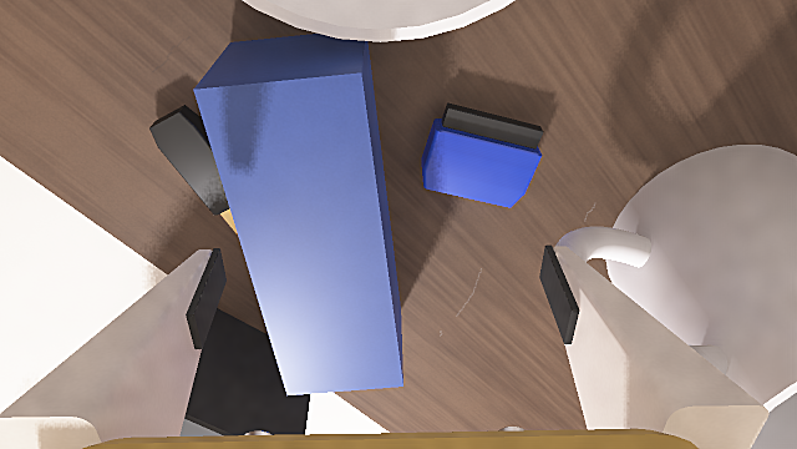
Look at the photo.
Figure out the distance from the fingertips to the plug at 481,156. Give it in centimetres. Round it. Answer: I estimate 5 centimetres.
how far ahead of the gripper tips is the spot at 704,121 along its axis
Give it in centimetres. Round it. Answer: That'd be 5 centimetres.
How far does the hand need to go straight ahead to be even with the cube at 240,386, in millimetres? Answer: Looks like 24 millimetres.
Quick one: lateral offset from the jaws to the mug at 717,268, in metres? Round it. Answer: 0.09 metres to the right to line up with the mug at 717,268.
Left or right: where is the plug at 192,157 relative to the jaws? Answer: It's left for the plug at 192,157.
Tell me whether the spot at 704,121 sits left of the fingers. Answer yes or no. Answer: no
